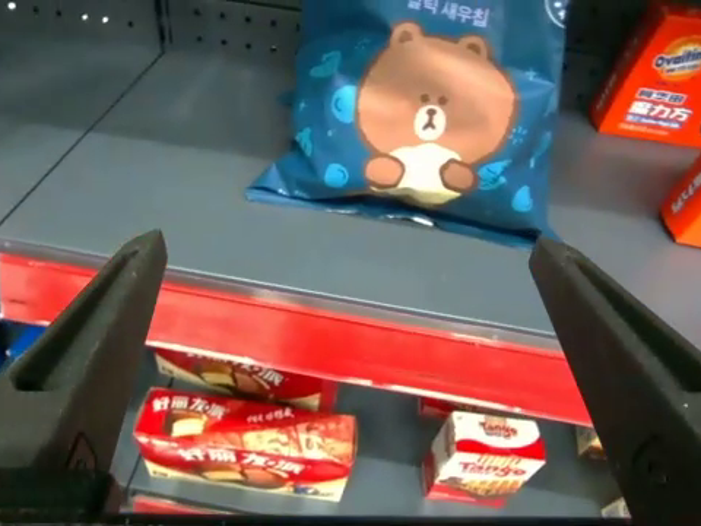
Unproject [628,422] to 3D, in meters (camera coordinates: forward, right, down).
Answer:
(0.089, 0.050, 0.029)

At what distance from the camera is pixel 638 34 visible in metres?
0.397

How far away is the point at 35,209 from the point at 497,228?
0.959 feet

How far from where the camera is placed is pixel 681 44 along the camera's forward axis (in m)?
0.383

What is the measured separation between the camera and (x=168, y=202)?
0.303 m

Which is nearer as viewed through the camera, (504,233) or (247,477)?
(504,233)

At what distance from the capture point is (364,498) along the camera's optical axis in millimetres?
587

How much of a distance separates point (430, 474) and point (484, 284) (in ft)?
1.272

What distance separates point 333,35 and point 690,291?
0.864 ft

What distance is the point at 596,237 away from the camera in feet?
1.086

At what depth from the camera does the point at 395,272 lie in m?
0.282

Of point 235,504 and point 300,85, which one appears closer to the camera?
point 300,85

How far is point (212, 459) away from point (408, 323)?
37.3 cm

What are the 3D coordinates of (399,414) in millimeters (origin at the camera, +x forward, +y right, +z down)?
(661, 66, 208)

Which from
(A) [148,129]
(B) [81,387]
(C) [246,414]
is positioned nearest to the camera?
(B) [81,387]

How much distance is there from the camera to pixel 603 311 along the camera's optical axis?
97 mm

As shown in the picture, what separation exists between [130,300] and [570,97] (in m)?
0.478

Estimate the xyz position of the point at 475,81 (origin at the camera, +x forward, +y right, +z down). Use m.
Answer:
(0.250, 0.064, -0.094)

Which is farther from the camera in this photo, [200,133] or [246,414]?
[246,414]

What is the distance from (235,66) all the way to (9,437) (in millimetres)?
453

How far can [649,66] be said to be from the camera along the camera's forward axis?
1.301 ft

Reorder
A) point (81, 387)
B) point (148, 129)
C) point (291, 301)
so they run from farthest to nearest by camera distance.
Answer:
point (148, 129) → point (291, 301) → point (81, 387)

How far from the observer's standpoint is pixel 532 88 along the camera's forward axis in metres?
0.250
